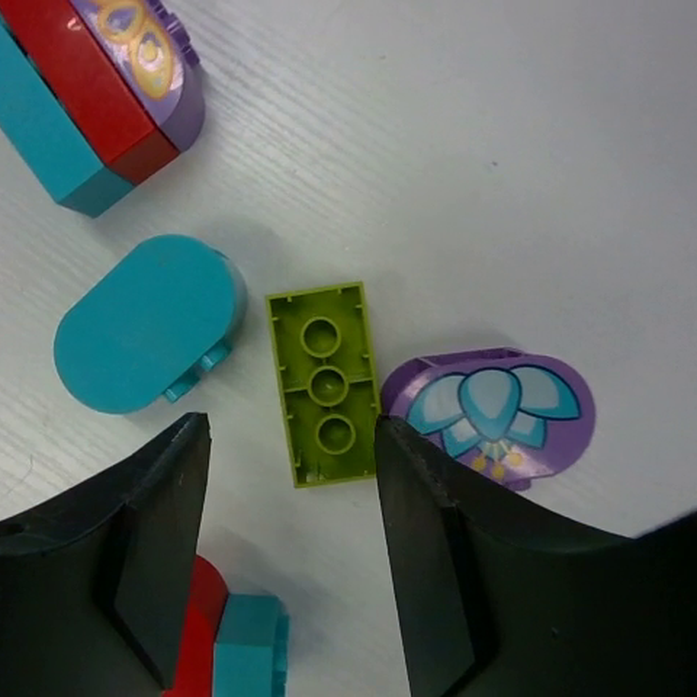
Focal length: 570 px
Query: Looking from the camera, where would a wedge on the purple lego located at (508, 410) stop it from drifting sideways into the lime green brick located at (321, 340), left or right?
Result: Left.
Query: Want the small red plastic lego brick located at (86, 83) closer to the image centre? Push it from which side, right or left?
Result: Left.
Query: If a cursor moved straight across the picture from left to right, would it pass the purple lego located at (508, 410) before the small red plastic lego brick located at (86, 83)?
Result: No.
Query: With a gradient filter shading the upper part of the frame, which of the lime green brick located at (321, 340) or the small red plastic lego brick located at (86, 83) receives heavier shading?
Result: The small red plastic lego brick.
